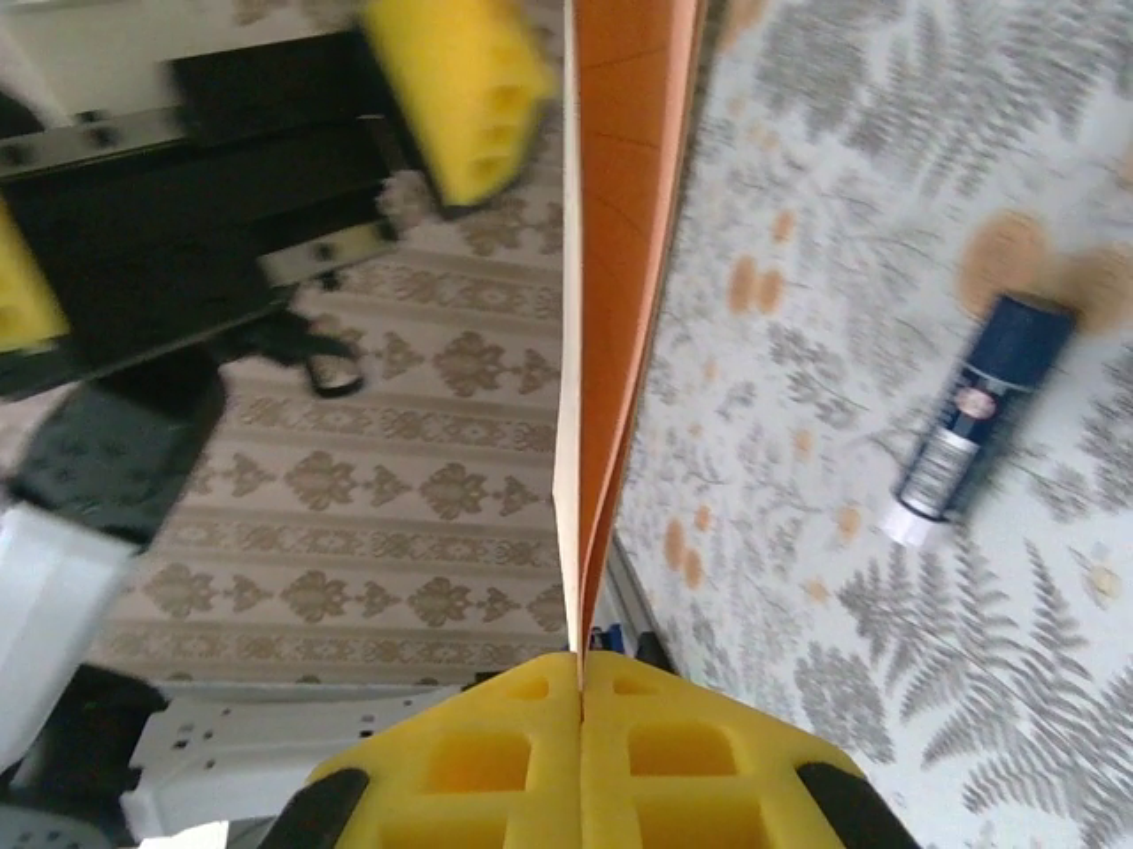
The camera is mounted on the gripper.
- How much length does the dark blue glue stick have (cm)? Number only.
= 9.9
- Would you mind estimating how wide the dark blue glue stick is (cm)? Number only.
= 2.6
